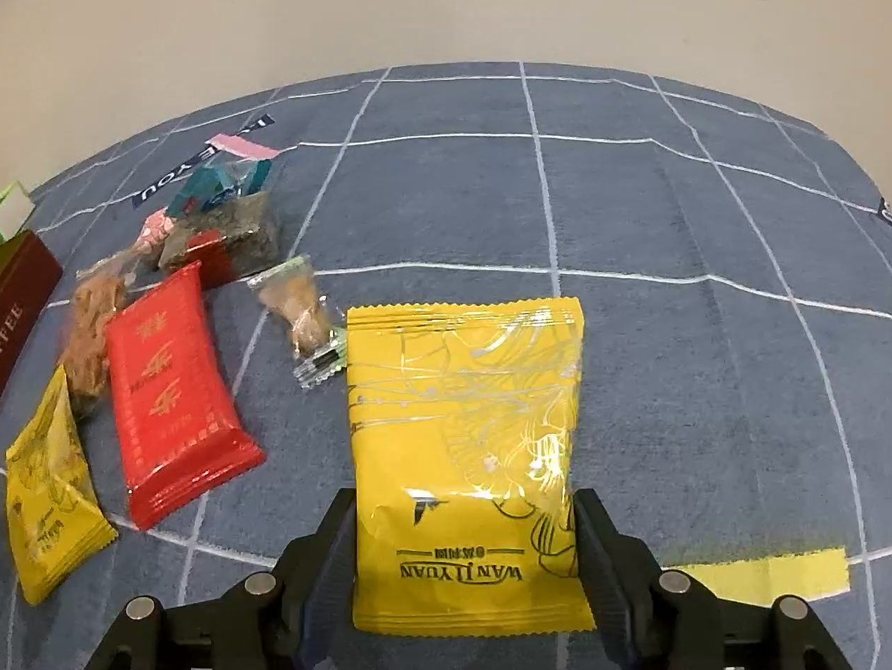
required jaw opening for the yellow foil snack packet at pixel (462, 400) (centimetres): 5.6
